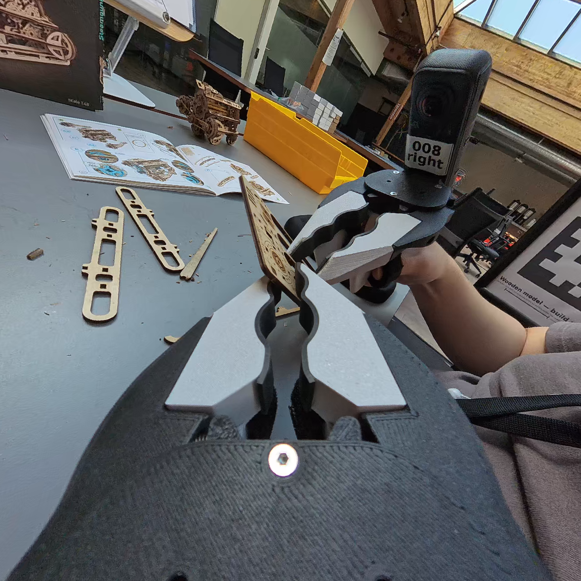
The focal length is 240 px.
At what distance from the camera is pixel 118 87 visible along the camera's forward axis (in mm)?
473

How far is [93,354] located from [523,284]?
2.659 ft

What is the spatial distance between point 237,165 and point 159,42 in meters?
4.812

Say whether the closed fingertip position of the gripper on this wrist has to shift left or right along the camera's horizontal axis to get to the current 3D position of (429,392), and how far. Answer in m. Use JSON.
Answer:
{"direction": "right", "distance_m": 0.039}

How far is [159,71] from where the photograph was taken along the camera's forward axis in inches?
146.23

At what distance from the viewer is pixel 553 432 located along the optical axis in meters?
0.160

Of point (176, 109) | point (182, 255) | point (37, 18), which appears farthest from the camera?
point (176, 109)

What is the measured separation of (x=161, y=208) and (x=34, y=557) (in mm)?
271

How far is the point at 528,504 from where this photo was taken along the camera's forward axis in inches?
5.83

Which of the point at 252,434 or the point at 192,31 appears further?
the point at 192,31

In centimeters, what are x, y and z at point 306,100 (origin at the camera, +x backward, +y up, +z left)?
(-292.1, 228.2, -18.7)

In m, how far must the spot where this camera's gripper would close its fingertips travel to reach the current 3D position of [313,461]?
0.114

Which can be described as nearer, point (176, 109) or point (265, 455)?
point (265, 455)

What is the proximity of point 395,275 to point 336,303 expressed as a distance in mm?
125

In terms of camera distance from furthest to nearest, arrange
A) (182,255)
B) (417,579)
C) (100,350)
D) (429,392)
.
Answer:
(182,255) → (100,350) → (429,392) → (417,579)

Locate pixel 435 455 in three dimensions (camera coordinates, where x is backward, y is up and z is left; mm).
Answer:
(-54, -37, -32)

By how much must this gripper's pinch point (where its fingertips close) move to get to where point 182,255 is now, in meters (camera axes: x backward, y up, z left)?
(-0.070, 0.018, 0.098)

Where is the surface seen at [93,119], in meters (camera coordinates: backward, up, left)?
(-0.336, 0.236, 0.272)

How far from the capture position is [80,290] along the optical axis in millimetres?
156

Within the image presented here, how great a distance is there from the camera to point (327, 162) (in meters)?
0.542

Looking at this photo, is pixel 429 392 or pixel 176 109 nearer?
pixel 429 392

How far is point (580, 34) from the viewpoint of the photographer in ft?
14.614

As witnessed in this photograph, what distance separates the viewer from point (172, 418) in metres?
0.062

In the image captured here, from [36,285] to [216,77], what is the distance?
2.870m

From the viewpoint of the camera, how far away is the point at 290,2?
14.037ft

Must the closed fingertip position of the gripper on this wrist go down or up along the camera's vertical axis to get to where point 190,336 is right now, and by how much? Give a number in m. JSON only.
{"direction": "down", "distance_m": 0.031}

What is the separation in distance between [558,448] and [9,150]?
496 mm
